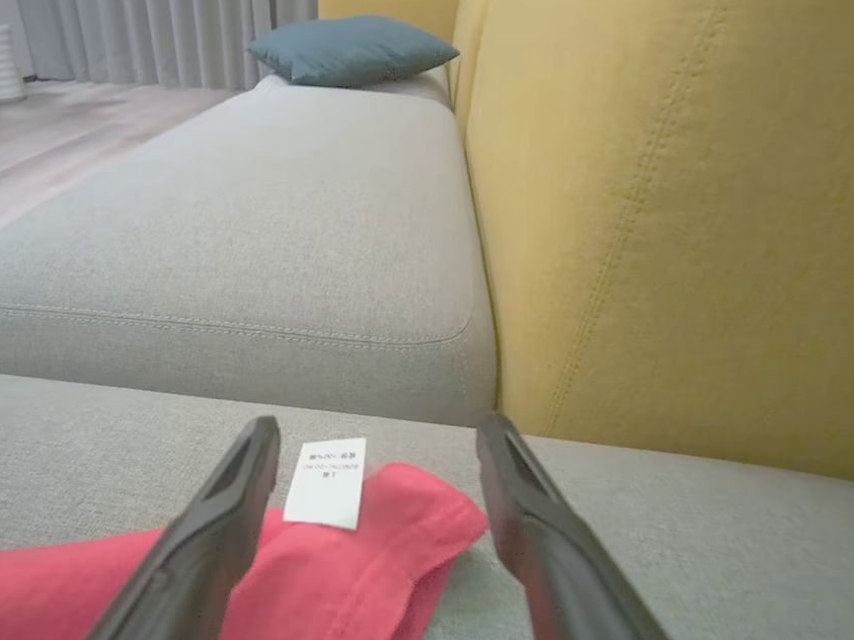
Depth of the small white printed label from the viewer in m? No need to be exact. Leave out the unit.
0.17
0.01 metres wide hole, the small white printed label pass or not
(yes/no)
no
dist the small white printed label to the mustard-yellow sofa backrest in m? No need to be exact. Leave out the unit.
0.27
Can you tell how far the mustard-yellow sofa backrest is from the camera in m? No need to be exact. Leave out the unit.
0.26
